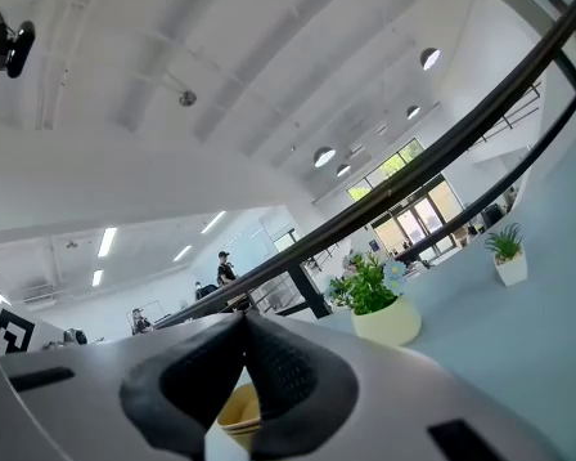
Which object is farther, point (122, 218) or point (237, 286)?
point (122, 218)

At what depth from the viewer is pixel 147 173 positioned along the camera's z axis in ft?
6.778

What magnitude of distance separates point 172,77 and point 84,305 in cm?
636.4

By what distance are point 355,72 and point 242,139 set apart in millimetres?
3218

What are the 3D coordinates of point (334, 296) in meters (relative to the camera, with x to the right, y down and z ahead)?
(0.102, 0.141, 0.413)

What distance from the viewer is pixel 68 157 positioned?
1173 millimetres

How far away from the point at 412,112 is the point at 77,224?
7.892m

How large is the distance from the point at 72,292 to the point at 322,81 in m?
8.569

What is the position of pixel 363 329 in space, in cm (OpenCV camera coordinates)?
(14.6, 18.3, 34.8)

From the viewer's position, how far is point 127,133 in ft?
6.510

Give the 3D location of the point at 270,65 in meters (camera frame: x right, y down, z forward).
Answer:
(-0.175, -2.851, 2.718)

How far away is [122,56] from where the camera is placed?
118.6cm

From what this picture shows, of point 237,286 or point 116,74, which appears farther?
point 116,74

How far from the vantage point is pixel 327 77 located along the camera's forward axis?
352.9 cm

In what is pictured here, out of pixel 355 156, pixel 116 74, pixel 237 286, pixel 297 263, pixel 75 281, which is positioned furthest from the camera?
pixel 355 156

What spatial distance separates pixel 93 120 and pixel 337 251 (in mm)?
6769

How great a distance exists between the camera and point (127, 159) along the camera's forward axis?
1871 mm

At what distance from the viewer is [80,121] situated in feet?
4.474

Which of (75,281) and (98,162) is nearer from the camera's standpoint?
(98,162)

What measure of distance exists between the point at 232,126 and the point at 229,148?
2.192 feet

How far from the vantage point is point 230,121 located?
334.5cm

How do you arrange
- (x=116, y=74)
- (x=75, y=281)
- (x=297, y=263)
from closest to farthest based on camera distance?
(x=297, y=263)
(x=116, y=74)
(x=75, y=281)

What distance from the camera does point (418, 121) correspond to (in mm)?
5410
